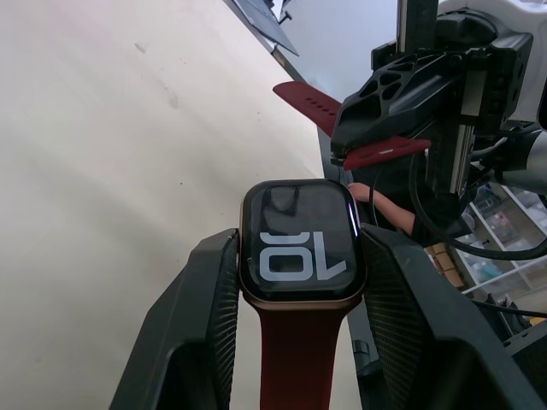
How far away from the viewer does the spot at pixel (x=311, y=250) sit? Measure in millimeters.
90
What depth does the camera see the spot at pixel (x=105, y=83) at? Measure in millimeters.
218
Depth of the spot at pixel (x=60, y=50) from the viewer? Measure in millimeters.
203
